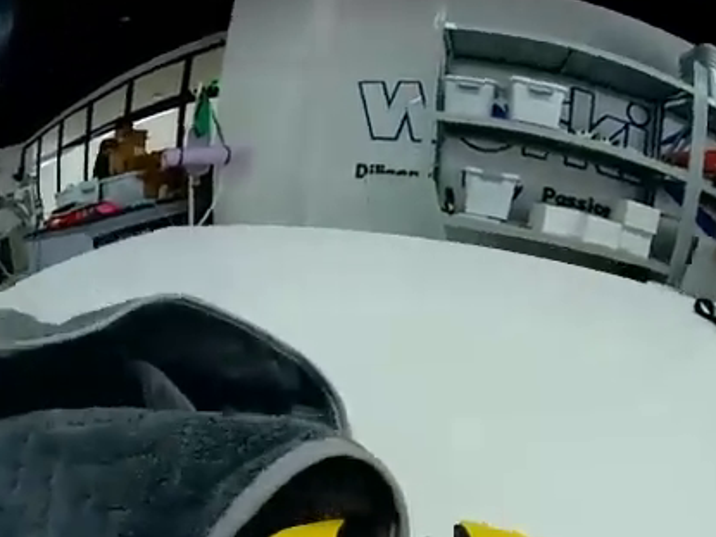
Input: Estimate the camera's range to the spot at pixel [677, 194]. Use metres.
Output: It's roughly 1.793 m from the lens.
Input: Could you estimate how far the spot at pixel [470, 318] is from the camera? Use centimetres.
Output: Roughly 38.1 cm.
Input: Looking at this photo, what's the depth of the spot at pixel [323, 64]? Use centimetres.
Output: Maybe 238.1 cm.
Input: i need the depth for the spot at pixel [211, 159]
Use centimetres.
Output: Roughly 220.8 cm.
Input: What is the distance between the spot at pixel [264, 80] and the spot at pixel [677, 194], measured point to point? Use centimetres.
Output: It's about 306.6 cm.
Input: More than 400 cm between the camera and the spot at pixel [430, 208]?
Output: No
